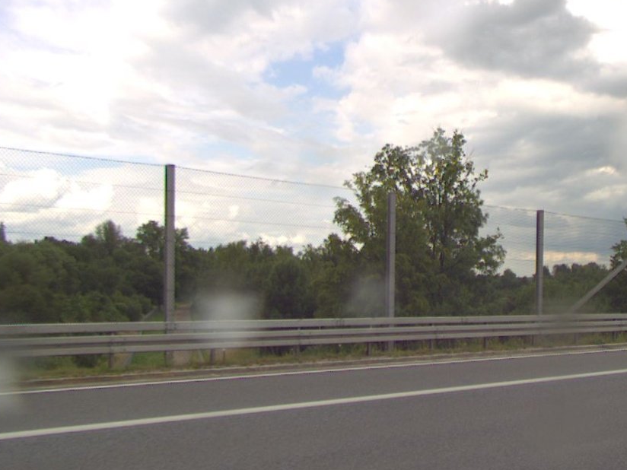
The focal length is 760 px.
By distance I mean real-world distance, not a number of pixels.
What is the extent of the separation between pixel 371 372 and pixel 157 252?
17.1 ft

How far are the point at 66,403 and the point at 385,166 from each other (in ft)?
117

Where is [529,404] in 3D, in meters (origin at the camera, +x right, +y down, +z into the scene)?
(2.88, 2.16, 9.66)

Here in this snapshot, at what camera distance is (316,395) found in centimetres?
1082

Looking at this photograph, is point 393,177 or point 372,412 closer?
point 372,412

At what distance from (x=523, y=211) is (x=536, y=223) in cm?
72

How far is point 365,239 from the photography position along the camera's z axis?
36949 mm

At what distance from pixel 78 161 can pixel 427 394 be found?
837 cm

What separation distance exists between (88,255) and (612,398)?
10061 mm

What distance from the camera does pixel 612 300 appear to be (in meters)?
50.7

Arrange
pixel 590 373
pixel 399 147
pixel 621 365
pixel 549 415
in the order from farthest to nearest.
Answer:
pixel 399 147 → pixel 621 365 → pixel 590 373 → pixel 549 415

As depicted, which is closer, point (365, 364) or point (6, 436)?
point (6, 436)

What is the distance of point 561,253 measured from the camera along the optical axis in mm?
23129

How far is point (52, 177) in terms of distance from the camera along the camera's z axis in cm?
1493

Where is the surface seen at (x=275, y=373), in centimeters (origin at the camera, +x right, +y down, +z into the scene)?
(-67, 243, 1384)

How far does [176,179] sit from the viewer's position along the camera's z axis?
16.4 meters

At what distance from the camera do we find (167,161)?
53.7 ft

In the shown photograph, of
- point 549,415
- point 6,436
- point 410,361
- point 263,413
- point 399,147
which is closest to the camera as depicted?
point 6,436

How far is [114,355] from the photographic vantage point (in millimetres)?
14250

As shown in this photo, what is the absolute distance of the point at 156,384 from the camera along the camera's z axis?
40.9 ft

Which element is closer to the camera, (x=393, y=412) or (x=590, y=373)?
(x=393, y=412)

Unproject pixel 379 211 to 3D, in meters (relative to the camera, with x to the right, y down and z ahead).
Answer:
(3.26, -1.06, 36.67)

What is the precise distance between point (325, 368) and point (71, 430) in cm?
688
